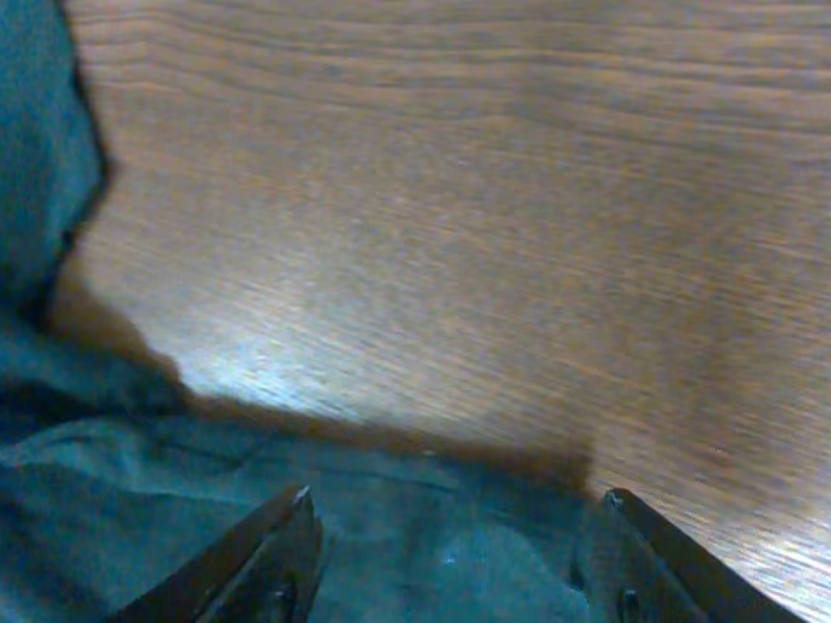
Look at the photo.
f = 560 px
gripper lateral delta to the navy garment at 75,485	left: 13.0 cm
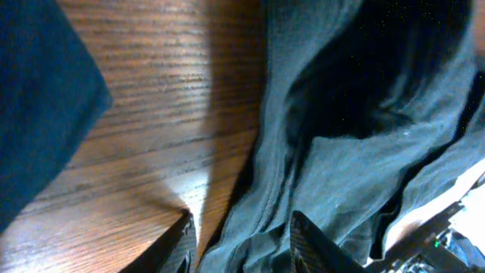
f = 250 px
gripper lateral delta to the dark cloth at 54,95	left: 3.7 cm
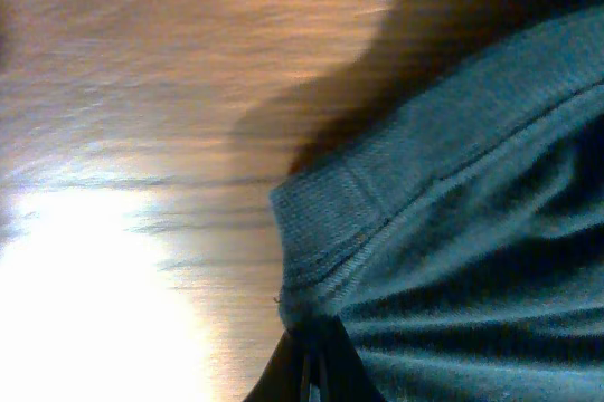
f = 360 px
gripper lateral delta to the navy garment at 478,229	right: 3.8 cm
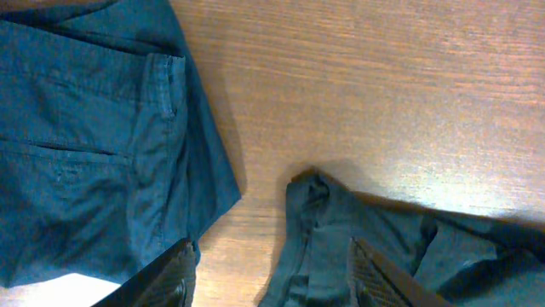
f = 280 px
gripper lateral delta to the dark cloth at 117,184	left: 15.1 cm
